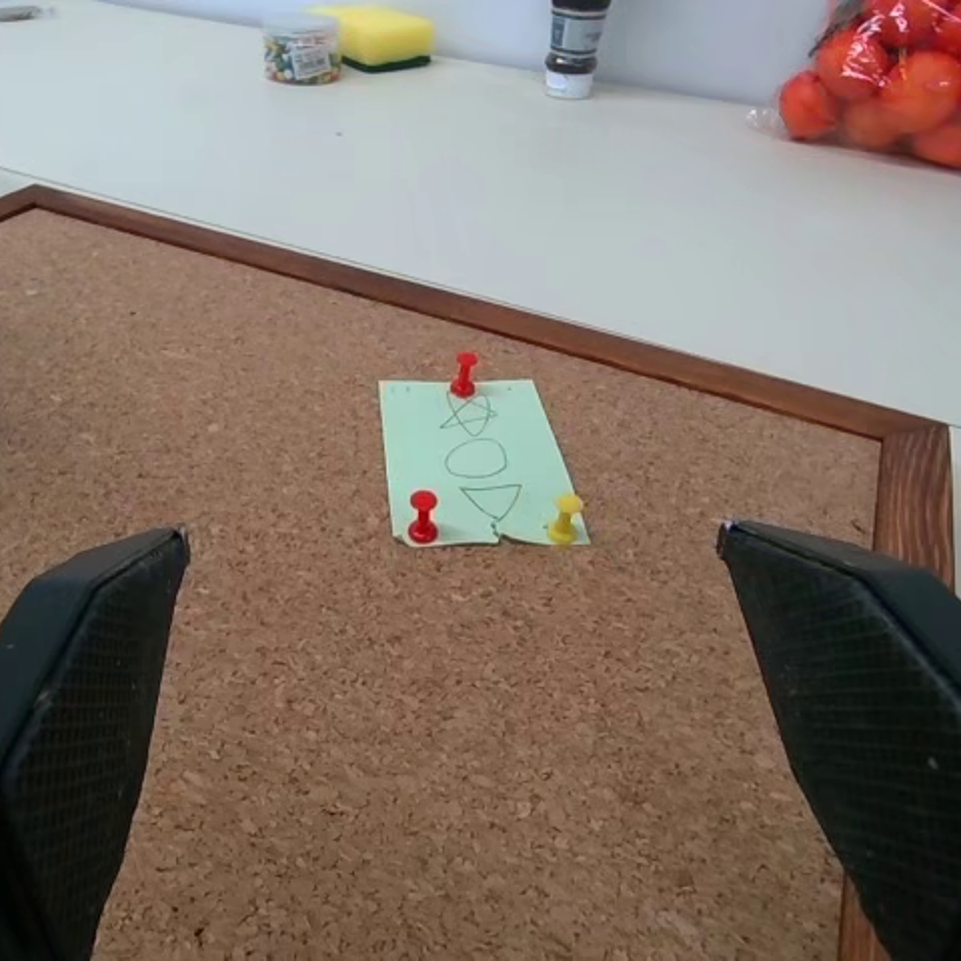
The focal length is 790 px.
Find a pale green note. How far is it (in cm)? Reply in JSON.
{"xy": [487, 451], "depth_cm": 22.5}
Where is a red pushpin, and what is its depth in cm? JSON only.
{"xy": [423, 531], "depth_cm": 19.7}
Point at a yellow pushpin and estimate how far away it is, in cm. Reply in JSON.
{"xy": [561, 531], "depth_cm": 19.8}
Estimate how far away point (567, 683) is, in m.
0.164
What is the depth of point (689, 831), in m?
0.139
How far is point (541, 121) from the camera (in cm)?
53.6
